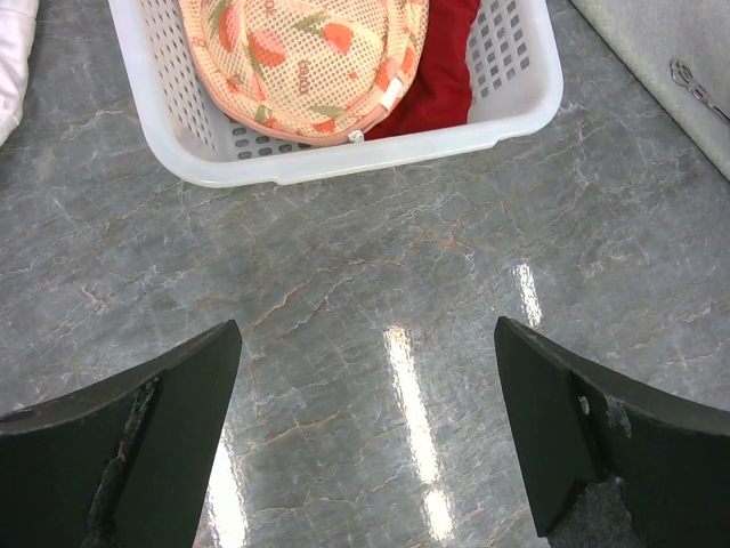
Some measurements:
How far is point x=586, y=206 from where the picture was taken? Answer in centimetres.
41.9 cm.
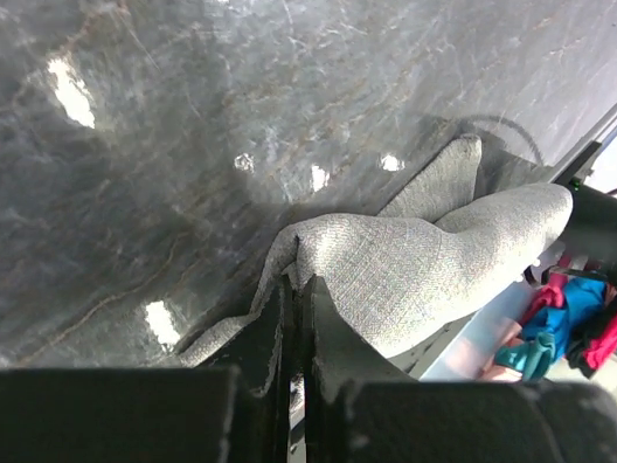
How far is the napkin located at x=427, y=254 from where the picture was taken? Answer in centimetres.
17.6 cm.
